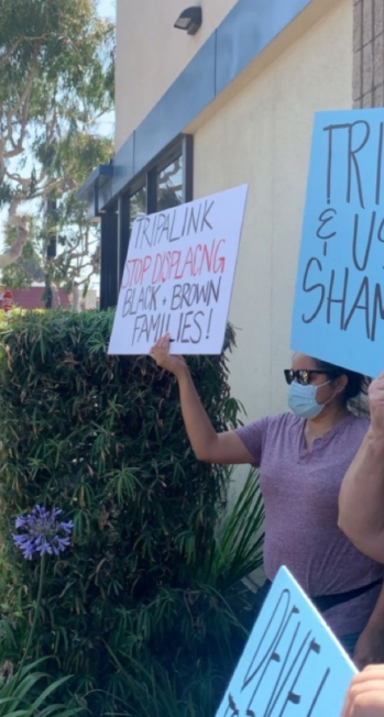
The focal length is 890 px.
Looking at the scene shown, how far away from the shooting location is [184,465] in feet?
12.4

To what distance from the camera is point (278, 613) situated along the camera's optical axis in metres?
1.66

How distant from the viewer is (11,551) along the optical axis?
3687 millimetres

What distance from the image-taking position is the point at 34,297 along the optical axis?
2400 inches

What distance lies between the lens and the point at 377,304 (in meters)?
1.95

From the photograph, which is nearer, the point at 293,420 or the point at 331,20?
the point at 293,420

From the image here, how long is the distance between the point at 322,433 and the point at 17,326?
1567 mm

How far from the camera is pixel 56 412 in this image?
3672 millimetres

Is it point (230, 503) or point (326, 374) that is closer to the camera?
point (326, 374)

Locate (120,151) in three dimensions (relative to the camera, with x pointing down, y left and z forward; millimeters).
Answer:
(-2838, 979, 12032)

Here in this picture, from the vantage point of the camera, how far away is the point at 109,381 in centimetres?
369

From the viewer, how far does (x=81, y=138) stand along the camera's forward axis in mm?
29242

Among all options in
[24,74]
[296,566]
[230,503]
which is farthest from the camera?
[24,74]

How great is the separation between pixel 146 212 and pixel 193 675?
7.41 metres

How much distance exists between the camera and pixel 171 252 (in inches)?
129

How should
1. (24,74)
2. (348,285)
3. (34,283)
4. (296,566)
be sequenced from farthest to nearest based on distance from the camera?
(34,283)
(24,74)
(296,566)
(348,285)

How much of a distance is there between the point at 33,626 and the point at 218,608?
2.51 ft

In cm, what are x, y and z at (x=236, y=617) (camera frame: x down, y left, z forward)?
(110, -19, 385)

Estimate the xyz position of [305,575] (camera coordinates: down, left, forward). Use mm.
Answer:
(645, -338, 2667)

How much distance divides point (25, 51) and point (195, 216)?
24521mm

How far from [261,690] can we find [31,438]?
2269 mm

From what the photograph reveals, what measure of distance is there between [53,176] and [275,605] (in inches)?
1143

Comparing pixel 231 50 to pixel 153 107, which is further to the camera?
pixel 153 107
